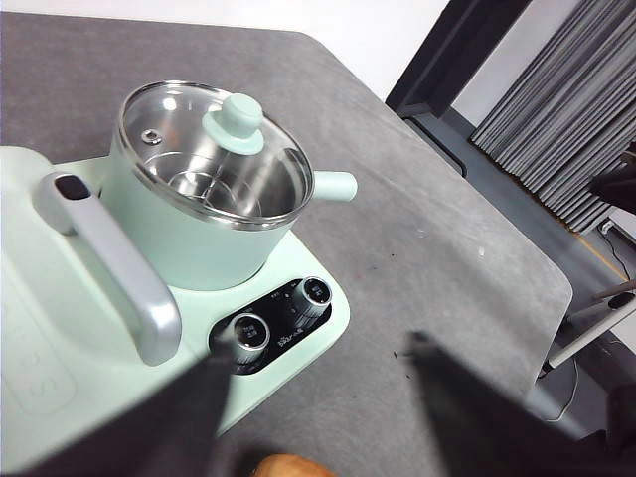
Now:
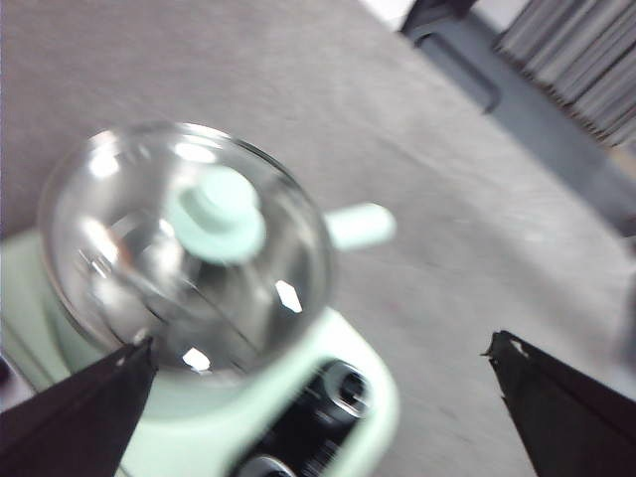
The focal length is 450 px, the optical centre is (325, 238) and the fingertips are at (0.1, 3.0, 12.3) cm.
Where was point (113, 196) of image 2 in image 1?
[164, 121]
